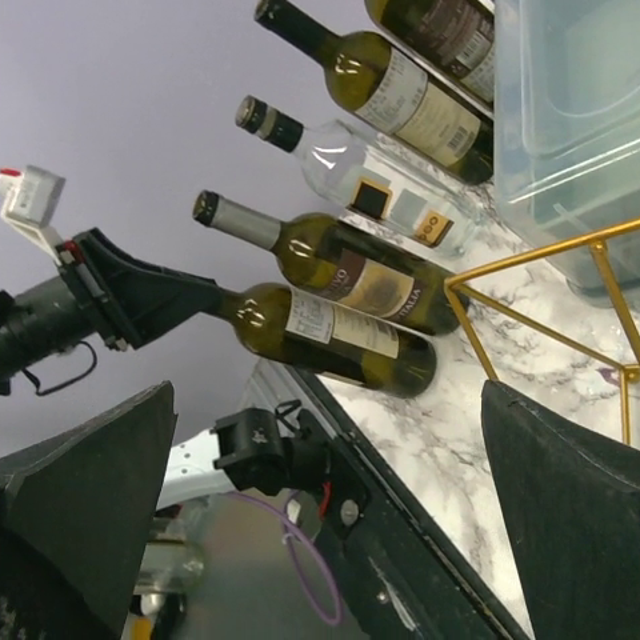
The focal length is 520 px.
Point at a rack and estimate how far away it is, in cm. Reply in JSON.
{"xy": [628, 376], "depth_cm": 39.7}
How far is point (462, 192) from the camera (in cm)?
61.4
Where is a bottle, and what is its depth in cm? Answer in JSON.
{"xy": [374, 80], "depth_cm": 47.4}
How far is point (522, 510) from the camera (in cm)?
11.2
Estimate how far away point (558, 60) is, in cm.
26.0
